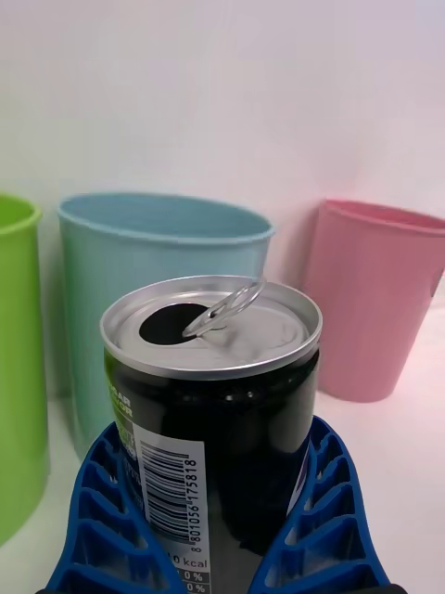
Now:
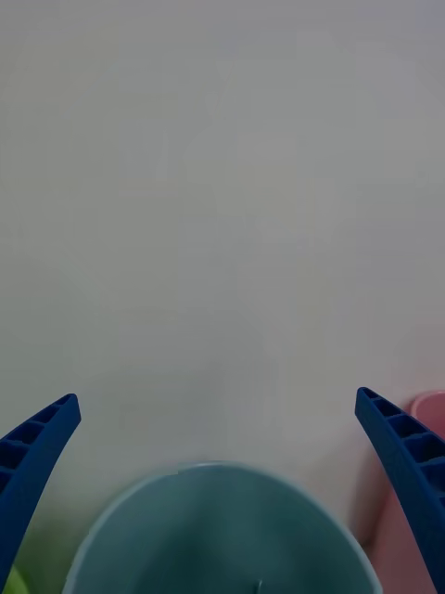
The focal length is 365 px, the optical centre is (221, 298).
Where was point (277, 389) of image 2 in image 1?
[213, 149]
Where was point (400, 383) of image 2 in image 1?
[314, 178]
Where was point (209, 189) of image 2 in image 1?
out of view
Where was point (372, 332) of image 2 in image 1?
[288, 118]
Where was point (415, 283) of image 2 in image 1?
[322, 81]
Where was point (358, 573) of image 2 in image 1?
[262, 225]
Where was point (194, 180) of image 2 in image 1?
out of view
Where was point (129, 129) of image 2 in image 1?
out of view
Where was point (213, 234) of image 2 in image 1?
out of view
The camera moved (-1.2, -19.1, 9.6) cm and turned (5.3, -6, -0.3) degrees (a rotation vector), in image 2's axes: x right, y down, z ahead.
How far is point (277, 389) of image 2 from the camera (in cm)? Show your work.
Match in image 1: (213, 149)
Lens distortion: small
Without the rotation = (213, 149) rotated by (-5.3, 6, 0.3) degrees = (252, 187)
Disparity in y = 187 - 389 = -202 px
Pixels from centre = 187 - 298 = -111 px
Depth = (focal length · move down - pixels from centre · move ahead) / disparity = (365 · (-19.1) - (-111) · 9.6) / (-202) = (-6971.5 - (-1065.6)) / (-202) = -5905.9 / (-202) = 29.2 cm
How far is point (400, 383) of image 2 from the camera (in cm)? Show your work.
Match in image 1: (314, 178)
Lens distortion: small
Without the rotation = (314, 178) rotated by (-5.3, 6, 0.3) degrees = (354, 212)
Disparity in y = 212 - 383 = -171 px
Pixels from centre = 212 - 298 = -86 px
Depth = (focal length · move down - pixels from centre · move ahead) / disparity = (365 · (-19.1) - (-86) · 9.6) / (-171) = (-6971.5 - (-825.6)) / (-171) = -6145.9 / (-171) = 35.9 cm
